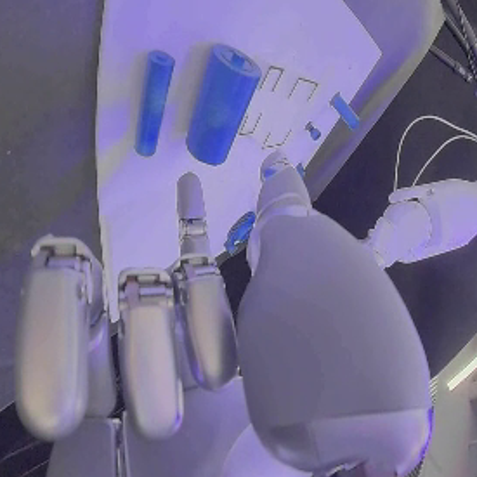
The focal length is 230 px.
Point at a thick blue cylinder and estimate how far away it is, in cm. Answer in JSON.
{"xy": [229, 82], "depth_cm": 12.1}
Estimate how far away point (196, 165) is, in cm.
19.9
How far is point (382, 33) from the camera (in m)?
0.243
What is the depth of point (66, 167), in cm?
11.3
